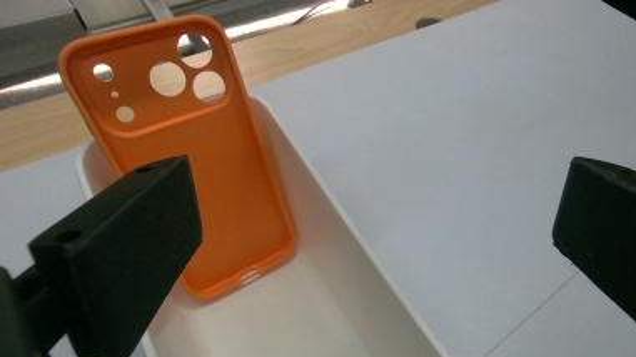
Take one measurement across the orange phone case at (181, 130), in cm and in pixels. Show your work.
Real size ≈ 15.4 cm
Edge pixels: (130, 28), (254, 277)
Size in pixels = √((254 - 130)² + (277 - 28)²) = 278 px
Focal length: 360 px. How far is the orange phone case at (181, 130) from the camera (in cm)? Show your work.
Distance = focal length × real size / size in pixels = 360 × 15.4 / 278 = 19.9 cm
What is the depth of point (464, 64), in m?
0.401
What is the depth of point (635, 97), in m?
0.402
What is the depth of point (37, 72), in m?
1.098
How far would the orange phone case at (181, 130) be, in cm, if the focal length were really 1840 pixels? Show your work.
Distance = focal length × real size / size in pixels = 1840 × 15.4 / 278 = 101.9 cm
